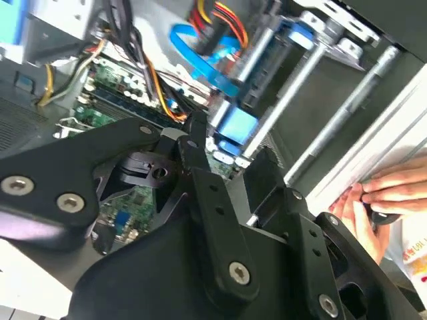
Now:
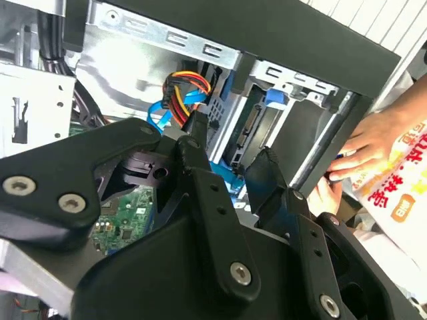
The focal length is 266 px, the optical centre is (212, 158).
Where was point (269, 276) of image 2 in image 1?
on the gripper
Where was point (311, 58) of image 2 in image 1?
out of view
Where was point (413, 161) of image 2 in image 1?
out of view
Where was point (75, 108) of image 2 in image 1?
[115, 17]
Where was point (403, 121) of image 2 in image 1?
out of view
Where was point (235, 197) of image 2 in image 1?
[240, 150]
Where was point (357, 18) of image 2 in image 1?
out of view
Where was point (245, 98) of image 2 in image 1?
[270, 31]
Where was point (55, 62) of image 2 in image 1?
out of view
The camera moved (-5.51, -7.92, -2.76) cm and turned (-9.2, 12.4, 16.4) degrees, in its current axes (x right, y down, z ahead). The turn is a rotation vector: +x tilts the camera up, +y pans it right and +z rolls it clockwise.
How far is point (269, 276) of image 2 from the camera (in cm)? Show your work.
Same point in image 1: it moves with the camera, so can't triangulate
Depth by eye ~ 7.4 cm
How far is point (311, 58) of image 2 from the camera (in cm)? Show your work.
Same point in image 1: out of view, so can't triangulate
Depth by eye ~ 17.4 cm
